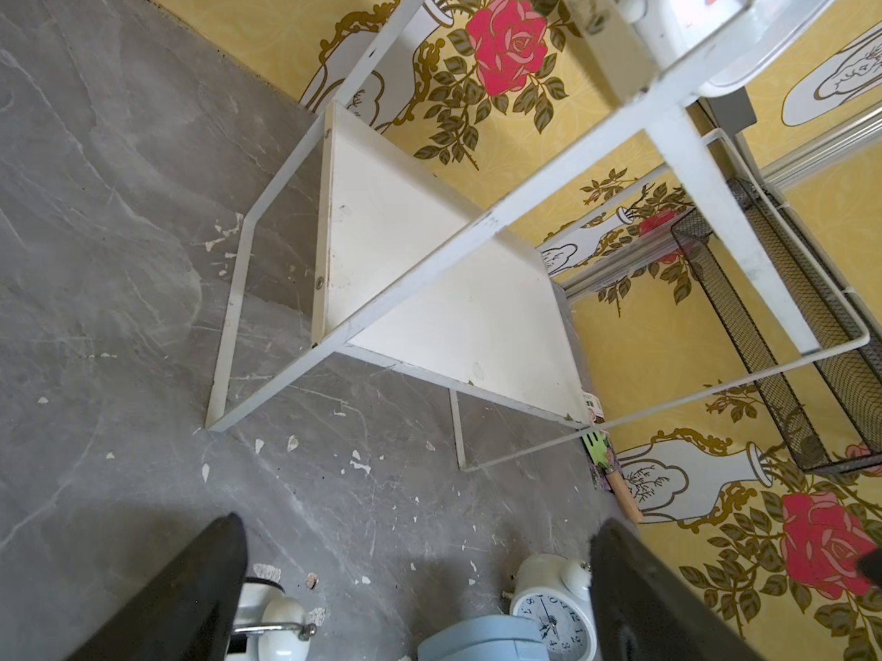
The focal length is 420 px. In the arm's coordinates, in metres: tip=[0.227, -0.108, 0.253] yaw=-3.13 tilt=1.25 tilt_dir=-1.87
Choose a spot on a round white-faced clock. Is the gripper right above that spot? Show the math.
Round white-faced clock: pixel (552, 602)
Going straight down, the gripper lands at: (120, 606)
Offset right in the image ≈ 0.356 m
Offset up in the image ≈ 0.014 m
Image right, in the arm's axes = (cos(yaw), sin(yaw)) = (cos(-3.13), sin(-3.13)) = (-1.000, -0.012)
Image up, in the arm's axes = (-sin(yaw), cos(yaw)) = (0.012, -1.000)
Move = offset right · image right + offset up · image up = 0.356 · (-1.000, -0.012) + 0.014 · (0.012, -1.000) = (-0.356, -0.018) m
Goal = tip + move = (0.227, -0.108) + (-0.356, -0.018) = (-0.129, -0.126) m
Distance to move = √((-0.356)² + (-0.018)²) = 0.356 m
Lined up (within 0.02 m)? 0.356 ≥ 0.02, so no
